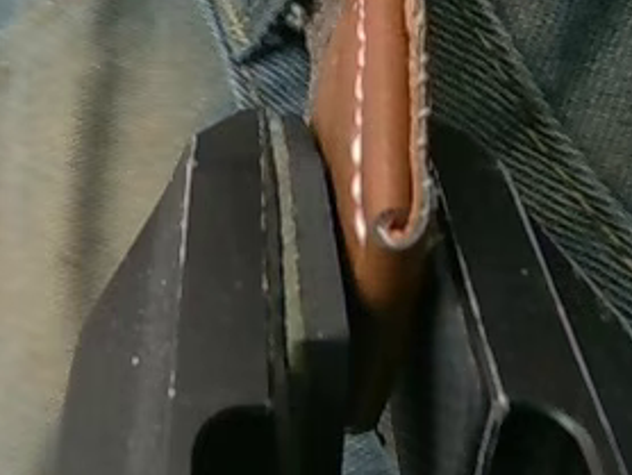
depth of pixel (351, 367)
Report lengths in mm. 73 mm.
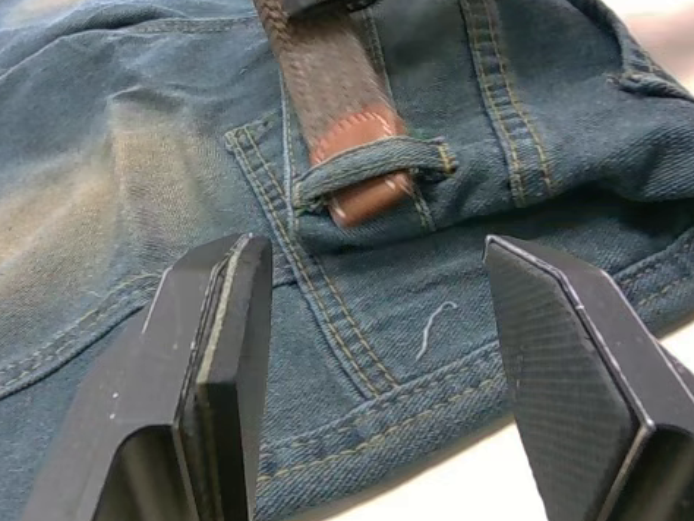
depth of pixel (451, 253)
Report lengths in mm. 168 mm.
